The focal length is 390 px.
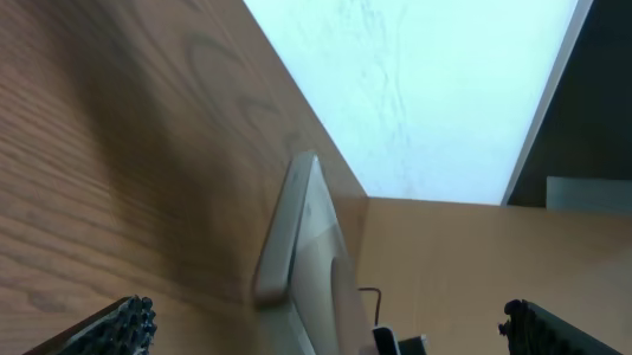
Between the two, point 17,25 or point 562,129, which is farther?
point 562,129

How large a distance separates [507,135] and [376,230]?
48.2 centimetres

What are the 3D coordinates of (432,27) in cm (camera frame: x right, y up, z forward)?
(13.9, 17.8, 45.1)

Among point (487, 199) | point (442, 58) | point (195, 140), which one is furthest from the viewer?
point (487, 199)

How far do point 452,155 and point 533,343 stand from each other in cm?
73.2

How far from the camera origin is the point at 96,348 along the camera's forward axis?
75 mm

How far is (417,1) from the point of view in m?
0.42

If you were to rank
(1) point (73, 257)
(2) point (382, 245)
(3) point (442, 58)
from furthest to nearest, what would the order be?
(2) point (382, 245) > (3) point (442, 58) > (1) point (73, 257)

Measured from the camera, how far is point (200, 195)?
0.41 meters

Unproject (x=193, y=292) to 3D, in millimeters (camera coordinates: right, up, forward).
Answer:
(-129, -122, 411)

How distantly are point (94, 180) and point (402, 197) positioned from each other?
87.3 cm

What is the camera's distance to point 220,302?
1.509 feet

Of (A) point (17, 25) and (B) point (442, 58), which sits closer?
(A) point (17, 25)

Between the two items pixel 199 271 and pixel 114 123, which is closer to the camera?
pixel 114 123

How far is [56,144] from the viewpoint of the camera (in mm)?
266

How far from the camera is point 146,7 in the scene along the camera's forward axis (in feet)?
1.08

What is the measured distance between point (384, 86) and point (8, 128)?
18.34 inches

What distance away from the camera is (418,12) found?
0.43 metres

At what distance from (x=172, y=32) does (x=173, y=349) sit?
0.30 metres

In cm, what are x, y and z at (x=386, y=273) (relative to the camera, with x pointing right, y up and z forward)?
(18.5, -25.3, 99.3)

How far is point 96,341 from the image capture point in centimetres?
7.6

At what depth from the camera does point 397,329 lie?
92.6 centimetres

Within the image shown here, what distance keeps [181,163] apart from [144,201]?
0.188 feet
